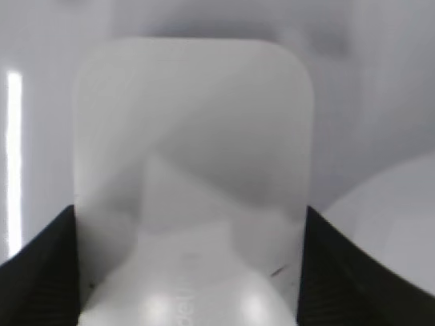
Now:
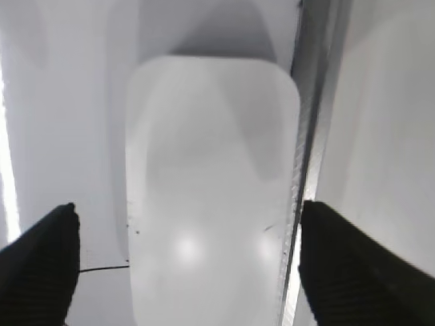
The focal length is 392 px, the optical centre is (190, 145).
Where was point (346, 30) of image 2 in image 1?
out of view
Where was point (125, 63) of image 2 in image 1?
out of view
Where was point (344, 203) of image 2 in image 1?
out of view
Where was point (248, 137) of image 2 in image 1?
out of view
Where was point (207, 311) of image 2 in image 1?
out of view
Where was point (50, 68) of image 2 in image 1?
out of view
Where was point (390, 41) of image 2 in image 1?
out of view
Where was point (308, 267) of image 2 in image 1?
on the gripper
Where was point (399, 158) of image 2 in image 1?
out of view
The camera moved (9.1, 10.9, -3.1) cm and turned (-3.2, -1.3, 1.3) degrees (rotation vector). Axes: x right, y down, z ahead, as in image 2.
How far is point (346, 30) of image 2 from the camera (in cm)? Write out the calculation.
Match in image 1: out of view, so can't triangulate
Depth ≈ 15.2 cm
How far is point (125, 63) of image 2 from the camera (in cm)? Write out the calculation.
Match in image 1: out of view, so can't triangulate
Depth ≈ 16.7 cm
